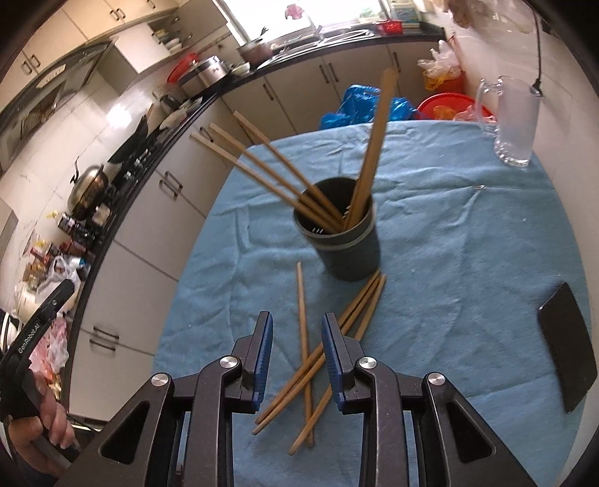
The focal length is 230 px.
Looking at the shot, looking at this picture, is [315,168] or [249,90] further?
[249,90]

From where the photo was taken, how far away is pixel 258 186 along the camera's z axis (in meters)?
0.449

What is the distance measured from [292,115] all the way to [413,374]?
152.4cm

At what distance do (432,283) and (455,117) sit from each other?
28.82 inches

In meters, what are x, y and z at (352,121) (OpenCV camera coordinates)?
(0.204, -0.490, 0.696)

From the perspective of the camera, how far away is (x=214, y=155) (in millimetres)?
1232

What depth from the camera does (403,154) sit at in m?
0.343

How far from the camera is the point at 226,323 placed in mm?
319

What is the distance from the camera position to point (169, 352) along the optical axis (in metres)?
0.333

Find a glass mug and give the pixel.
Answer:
(515,120)

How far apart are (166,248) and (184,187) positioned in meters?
0.337

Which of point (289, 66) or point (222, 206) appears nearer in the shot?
point (222, 206)

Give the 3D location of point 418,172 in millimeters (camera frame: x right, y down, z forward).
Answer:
(197, -139, 312)

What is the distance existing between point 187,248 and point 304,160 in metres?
0.883

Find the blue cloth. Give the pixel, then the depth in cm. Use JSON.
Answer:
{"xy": [449, 262], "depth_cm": 23.4}

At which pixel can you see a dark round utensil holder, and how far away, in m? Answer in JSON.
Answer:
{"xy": [343, 240], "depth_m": 0.202}

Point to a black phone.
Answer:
(567, 345)

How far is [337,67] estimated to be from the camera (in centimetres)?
92.5

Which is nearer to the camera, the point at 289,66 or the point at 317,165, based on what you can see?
the point at 317,165

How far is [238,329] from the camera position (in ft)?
1.006

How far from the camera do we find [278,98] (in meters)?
1.182
